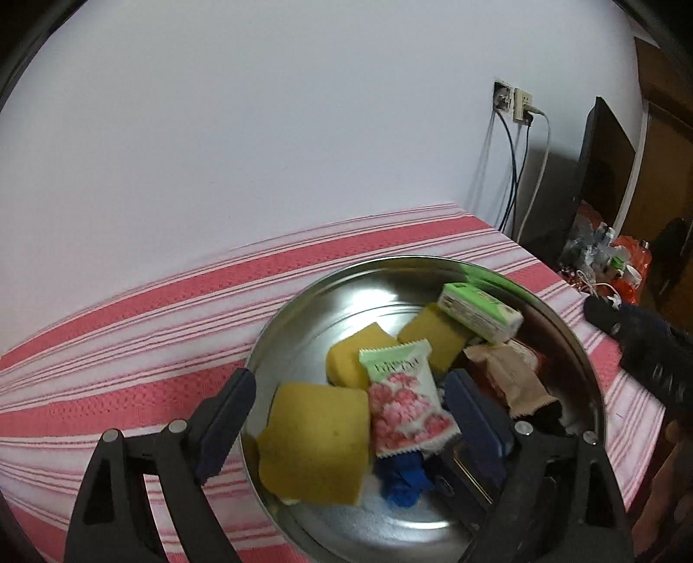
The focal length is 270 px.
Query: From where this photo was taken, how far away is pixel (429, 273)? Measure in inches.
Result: 10.1
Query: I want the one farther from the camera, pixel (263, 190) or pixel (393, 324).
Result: pixel (263, 190)
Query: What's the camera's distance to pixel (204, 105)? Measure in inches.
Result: 9.3
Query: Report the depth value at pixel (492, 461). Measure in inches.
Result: 2.4
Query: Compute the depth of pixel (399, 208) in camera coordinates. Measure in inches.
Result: 19.4
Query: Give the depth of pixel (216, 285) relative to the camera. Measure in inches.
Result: 12.8
